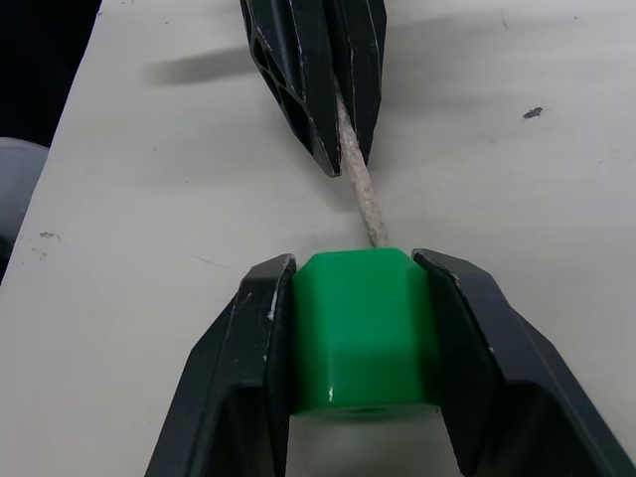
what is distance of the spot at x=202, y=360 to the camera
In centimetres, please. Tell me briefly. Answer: About 6.2 centimeters.
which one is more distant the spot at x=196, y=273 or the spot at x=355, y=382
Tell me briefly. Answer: The spot at x=196, y=273 is the more distant one.
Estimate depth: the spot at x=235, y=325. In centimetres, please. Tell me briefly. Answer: Close to 6.8 centimeters.
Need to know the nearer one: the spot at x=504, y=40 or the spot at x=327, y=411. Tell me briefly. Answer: The spot at x=327, y=411 is closer to the camera.
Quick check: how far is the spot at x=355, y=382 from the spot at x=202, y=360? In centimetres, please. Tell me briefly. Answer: Estimated: 2.6 centimeters.
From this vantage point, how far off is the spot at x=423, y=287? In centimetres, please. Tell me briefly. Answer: That's 7.9 centimeters.
